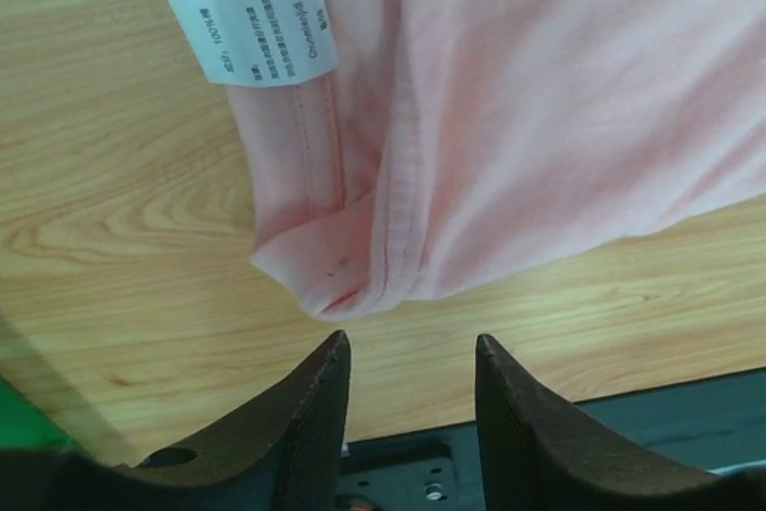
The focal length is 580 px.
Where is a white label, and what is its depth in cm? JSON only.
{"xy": [258, 37], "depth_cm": 13.5}
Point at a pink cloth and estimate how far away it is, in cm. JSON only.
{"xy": [565, 79], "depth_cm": 14.5}
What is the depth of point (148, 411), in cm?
25.9
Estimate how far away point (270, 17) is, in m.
0.132
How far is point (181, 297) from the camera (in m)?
0.208
